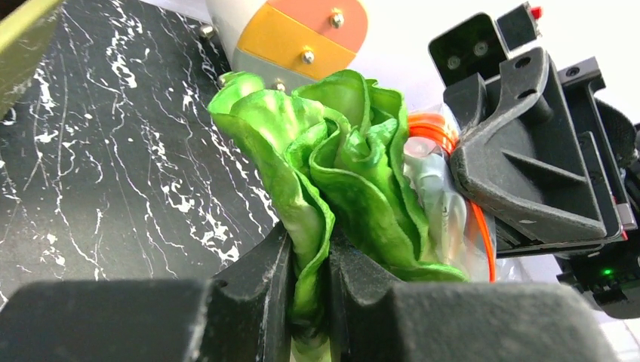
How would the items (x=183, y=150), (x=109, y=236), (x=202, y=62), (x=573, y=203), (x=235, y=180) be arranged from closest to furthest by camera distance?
(x=573, y=203) → (x=109, y=236) → (x=183, y=150) → (x=235, y=180) → (x=202, y=62)

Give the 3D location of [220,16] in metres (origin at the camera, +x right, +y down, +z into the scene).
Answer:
(-0.149, -0.269, 0.519)

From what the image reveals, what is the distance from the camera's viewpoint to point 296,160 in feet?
0.355

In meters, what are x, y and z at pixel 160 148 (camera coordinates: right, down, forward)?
(-0.195, -0.046, 0.412)

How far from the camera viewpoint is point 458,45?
0.697 feet

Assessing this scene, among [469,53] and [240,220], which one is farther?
[240,220]

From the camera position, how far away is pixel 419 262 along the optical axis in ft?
0.334

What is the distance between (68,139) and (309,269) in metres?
0.360

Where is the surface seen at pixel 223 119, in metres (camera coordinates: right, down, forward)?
(-0.029, -0.021, 0.104)

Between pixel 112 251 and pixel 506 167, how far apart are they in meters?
0.335

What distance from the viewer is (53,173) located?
1.023 feet

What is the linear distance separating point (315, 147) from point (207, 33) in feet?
1.937

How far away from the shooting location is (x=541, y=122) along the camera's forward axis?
15.1 centimetres

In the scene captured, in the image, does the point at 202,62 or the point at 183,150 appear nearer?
the point at 183,150

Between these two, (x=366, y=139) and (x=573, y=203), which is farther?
(x=573, y=203)

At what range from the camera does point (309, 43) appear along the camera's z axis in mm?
521

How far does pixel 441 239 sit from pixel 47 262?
319 millimetres

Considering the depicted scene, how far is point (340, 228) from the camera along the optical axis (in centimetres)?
11.8

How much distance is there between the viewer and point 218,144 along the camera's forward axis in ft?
1.595

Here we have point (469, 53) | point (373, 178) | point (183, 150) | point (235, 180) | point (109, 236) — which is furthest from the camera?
point (235, 180)

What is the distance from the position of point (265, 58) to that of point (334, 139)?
45.1cm

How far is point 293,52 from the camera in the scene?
526 mm

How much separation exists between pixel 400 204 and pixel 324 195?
0.025m
